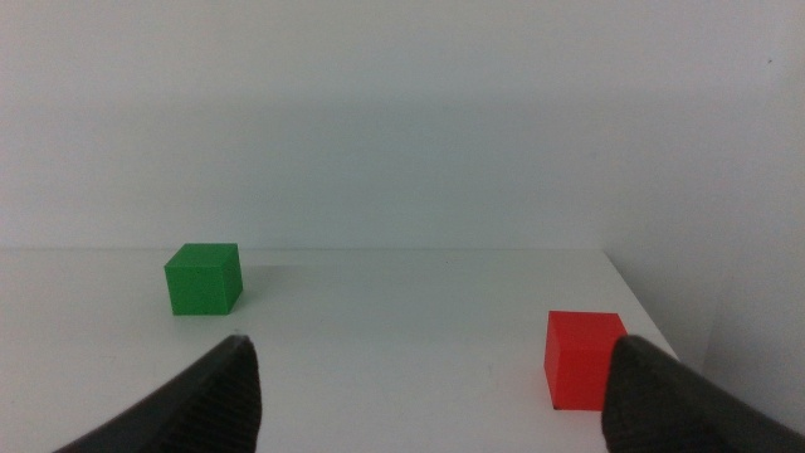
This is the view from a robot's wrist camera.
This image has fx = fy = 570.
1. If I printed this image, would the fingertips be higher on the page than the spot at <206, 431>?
Yes.
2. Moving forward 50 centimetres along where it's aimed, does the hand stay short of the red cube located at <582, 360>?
No.
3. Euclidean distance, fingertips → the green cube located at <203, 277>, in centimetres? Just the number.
43.6
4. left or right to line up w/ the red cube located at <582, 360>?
right
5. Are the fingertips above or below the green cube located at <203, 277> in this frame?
Below.
